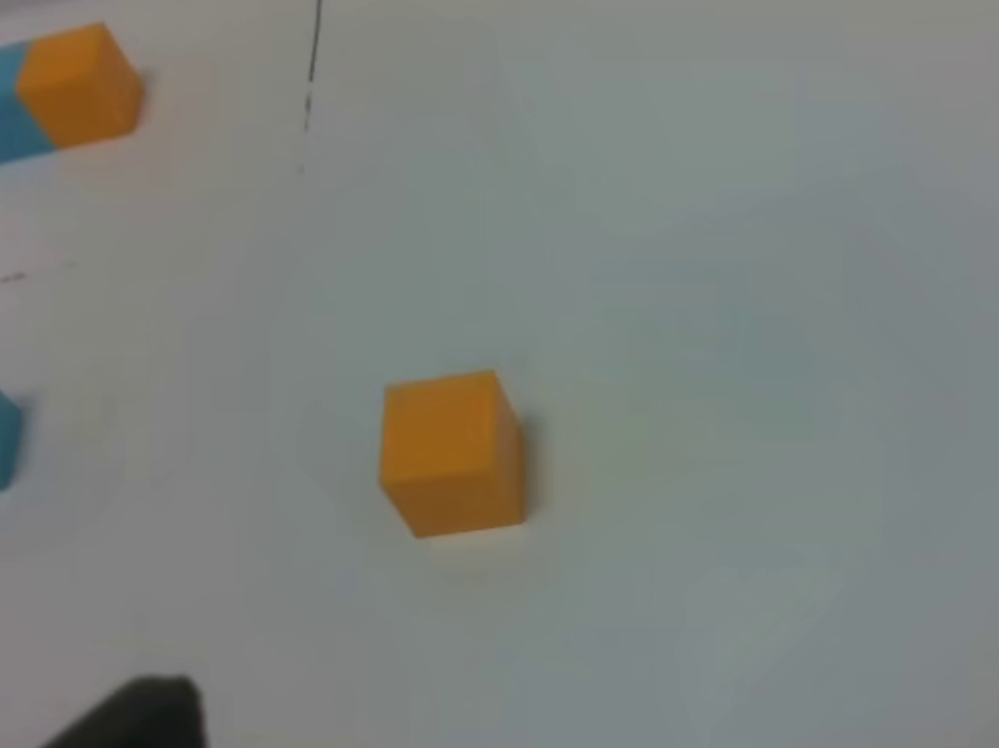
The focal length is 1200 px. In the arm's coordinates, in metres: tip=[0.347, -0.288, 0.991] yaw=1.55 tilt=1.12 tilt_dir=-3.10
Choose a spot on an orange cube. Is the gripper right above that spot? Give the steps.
Orange cube: at (452, 458)
Where the gripper would land: below the picture
Gap right in the picture ≈ -0.056 m
Gap up in the picture ≈ 0.162 m
Picture right, in the arm's axes = (cos(yaw), sin(yaw)) = (cos(1.55), sin(1.55)) = (0.021, 1.000)
Picture up, in the arm's axes = (-sin(yaw), cos(yaw)) = (-1.000, 0.021)
Move = gap right × picture right + gap up × picture up = -0.056 × (0.021, 1.000) + 0.162 × (-1.000, 0.021) = (-0.163, -0.053) m
New position = tip + move = (0.347, -0.288) + (-0.163, -0.053) = (0.184, -0.341) m
Length of the move = √((-0.163)² + (-0.053)²) = 0.171 m
Lined up (within 0.02 m)? 0.171 ≥ 0.02, so no
